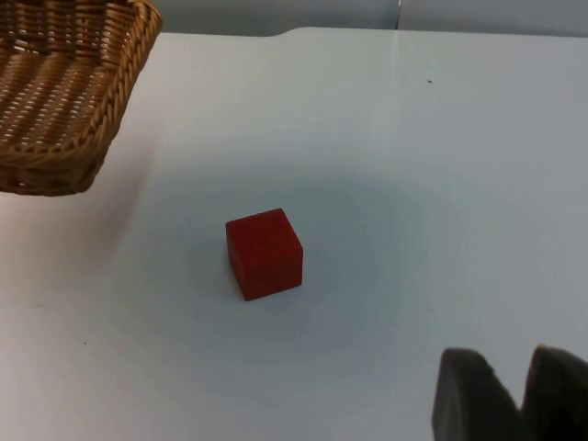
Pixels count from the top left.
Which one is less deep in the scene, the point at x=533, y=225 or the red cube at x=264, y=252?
red cube at x=264, y=252
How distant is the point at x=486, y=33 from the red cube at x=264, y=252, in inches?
21.7
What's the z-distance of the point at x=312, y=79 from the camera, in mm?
680
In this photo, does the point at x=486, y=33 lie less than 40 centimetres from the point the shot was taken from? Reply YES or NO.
NO.
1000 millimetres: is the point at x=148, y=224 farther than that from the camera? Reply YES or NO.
NO.
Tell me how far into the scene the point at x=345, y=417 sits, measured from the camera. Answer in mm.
396
